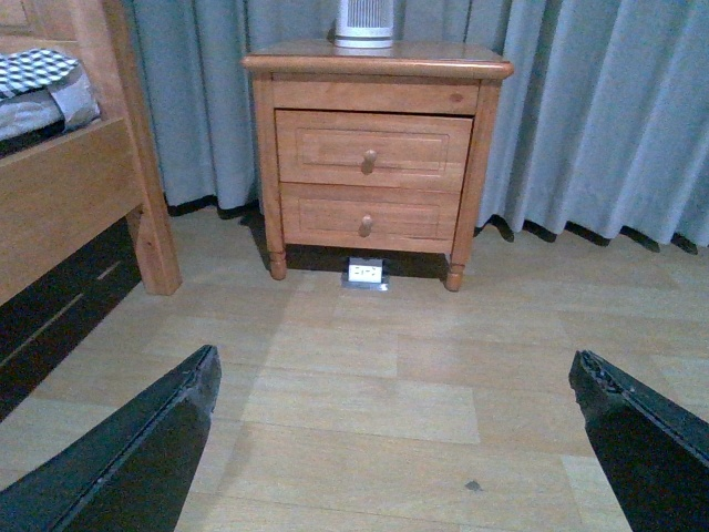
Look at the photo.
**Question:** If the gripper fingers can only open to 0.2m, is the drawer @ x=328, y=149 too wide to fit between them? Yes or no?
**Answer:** No

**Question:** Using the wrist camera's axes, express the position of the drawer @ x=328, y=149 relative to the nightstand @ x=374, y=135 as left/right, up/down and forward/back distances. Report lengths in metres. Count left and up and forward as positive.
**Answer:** 0.091, -0.020, 0.021

